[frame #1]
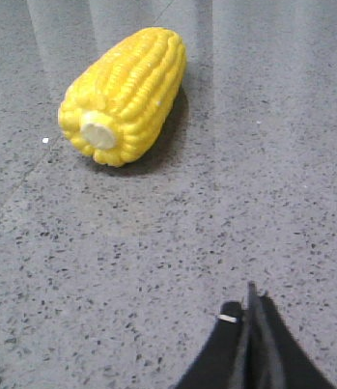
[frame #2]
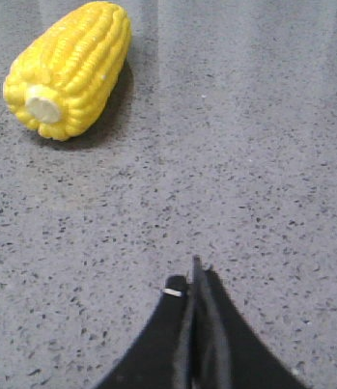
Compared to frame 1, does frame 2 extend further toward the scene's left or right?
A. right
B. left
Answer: A. right
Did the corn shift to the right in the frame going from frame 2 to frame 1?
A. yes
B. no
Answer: A. yes
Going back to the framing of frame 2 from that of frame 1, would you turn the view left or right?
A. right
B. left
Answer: A. right
